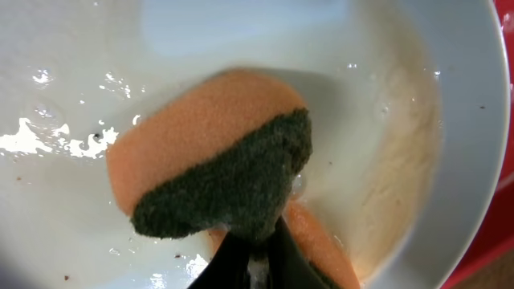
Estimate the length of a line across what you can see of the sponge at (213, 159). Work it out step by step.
Physical span ≈ 5.7 cm
Edge pixels: (175, 101), (266, 237)
Apparent span = √((266 − 175)² + (237 − 101)²) = 164 px
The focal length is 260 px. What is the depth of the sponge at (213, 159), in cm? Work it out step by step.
Depth = focal length × physical span / apparent span = 260 × 5.7 / 164 = 9.0 cm
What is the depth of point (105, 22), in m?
0.085
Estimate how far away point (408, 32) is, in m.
0.097
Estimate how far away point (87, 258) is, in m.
0.109
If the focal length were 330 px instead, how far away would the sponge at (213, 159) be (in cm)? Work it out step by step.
Depth = focal length × physical span / apparent span = 330 × 5.7 / 164 = 11.5 cm
